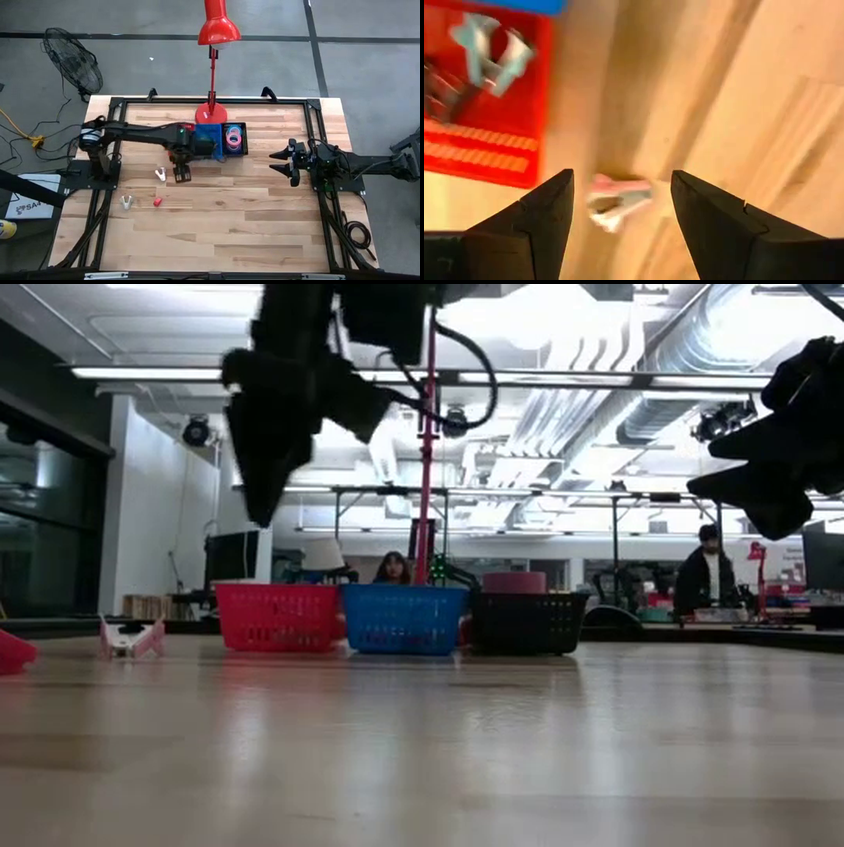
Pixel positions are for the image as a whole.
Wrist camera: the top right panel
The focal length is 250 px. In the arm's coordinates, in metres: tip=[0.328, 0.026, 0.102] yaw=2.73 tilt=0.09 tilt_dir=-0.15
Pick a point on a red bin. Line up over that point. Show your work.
Red bin: at (444, 116)
Where the gripper would land: (624, 119)
Error right in the image ~ -0.141 m
Error up in the image ~ 0.005 m
Image right, in the arm's axes = (cos(yaw), sin(yaw)) = (cos(2.73), sin(2.73)) = (-0.916, 0.400)
Image up, in the arm's axes = (-sin(yaw), cos(yaw)) = (-0.400, -0.916)
Move = error right * image right + error up * image up = -0.141 * (-0.916, 0.400) + 0.005 * (-0.400, -0.916) = (0.127, -0.061) m
New position = tip + move = (0.328, 0.026) + (0.127, -0.061) = (0.455, -0.035) m
Distance to move = sqrt(0.127**2 + (-0.061)**2) = 0.141 m
Lined up before the move (within 0.02 m)? 0.141 >= 0.02, so no
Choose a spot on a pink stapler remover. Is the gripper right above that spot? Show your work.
Pink stapler remover: at (614, 200)
Where the gripper would land: (624, 119)
Error right in the image ~ -0.008 m
Error up in the image ~ -0.075 m
Image right, in the arm's axes = (cos(yaw), sin(yaw)) = (cos(2.73), sin(2.73)) = (-0.916, 0.400)
Image up, in the arm's axes = (-sin(yaw), cos(yaw)) = (-0.400, -0.916)
Move = error right * image right + error up * image up = -0.008 * (-0.916, 0.400) + (-0.075) * (-0.400, -0.916) = (0.037, 0.066) m
New position = tip + move = (0.328, 0.026) + (0.037, 0.066) = (0.365, 0.092) m
Distance to move = sqrt(0.037**2 + 0.066**2) = 0.076 m
Lined up (within 0.02 m)? 0.076 >= 0.02, so no
